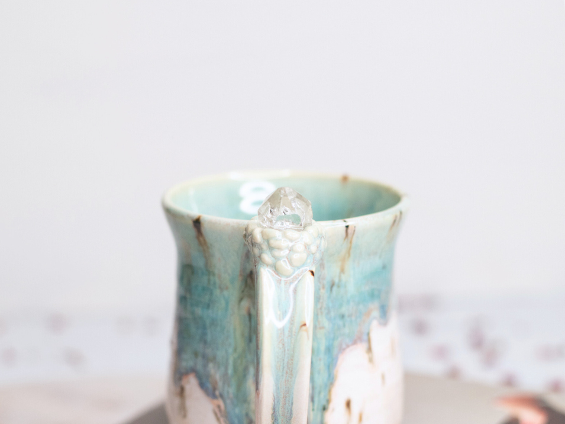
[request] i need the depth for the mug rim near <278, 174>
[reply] 478mm
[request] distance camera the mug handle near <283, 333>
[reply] 381mm
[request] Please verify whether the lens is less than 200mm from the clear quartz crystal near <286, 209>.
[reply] No
